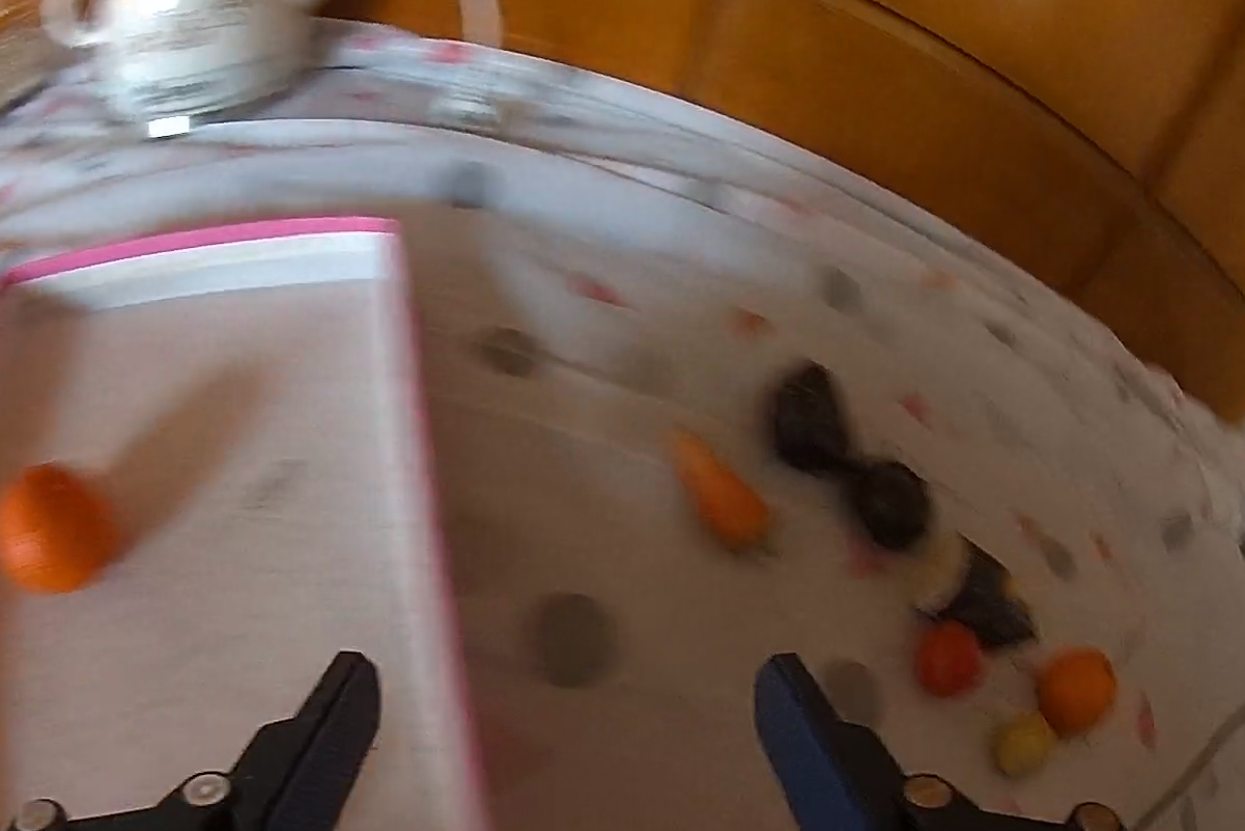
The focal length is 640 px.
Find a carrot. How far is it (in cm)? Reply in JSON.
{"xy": [724, 494], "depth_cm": 22.1}
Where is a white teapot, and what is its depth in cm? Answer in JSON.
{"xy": [200, 6], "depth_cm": 25.8}
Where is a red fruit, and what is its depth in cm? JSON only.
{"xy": [949, 660], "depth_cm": 20.1}
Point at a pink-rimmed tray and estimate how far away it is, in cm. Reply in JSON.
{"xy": [407, 432], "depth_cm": 18.3}
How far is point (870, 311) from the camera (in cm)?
34.6
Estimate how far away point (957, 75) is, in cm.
33.0
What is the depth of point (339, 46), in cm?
38.3
